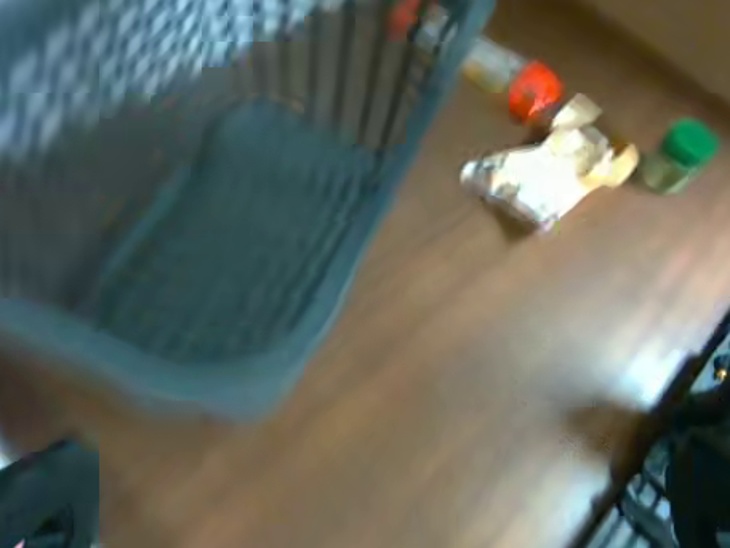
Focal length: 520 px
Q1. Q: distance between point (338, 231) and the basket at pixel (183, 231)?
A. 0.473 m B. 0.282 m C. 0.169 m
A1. C

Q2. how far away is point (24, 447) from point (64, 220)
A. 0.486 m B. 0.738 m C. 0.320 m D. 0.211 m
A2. D

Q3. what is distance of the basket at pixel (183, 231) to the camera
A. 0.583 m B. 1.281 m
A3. A

